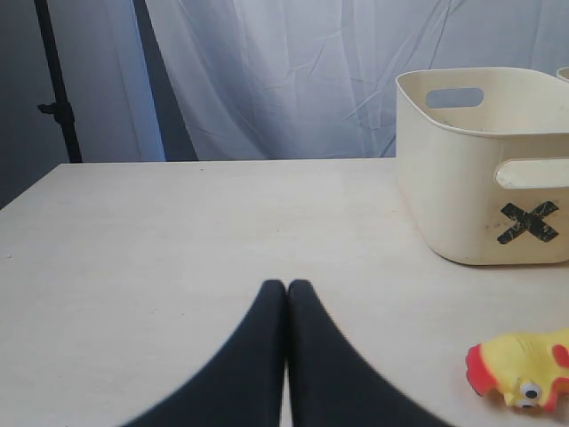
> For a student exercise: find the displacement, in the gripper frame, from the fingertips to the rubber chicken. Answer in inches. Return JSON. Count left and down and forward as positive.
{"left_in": -6.2, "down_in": 5.4, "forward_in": 5.2}
